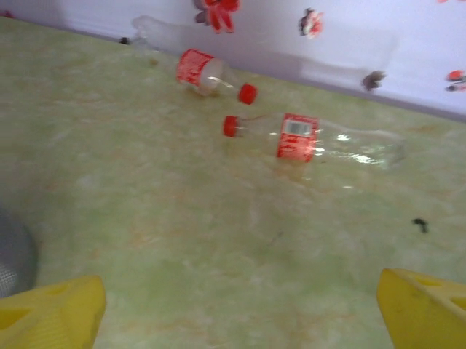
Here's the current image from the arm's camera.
> Quick question, how long is the bottle at pixel (284, 134)?
24.9 centimeters.
> In the real world, how wide is the bottle at pixel (284, 134)?
5.7 centimeters.
> Which one is farther, camera-wise: the bottle at pixel (284, 134) or the red cap at pixel (248, 92)?
The red cap.
